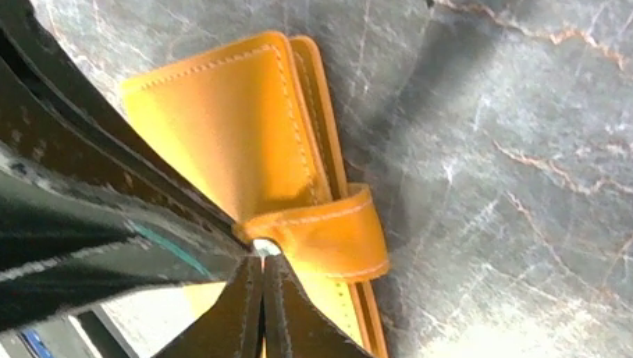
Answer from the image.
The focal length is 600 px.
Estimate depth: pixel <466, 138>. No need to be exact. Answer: 6 in
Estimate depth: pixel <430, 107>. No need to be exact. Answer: 6 in
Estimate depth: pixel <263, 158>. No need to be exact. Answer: 6 in
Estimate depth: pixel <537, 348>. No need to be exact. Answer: 6 in
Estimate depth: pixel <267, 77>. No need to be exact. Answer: 6 in
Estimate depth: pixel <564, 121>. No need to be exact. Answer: 5 in
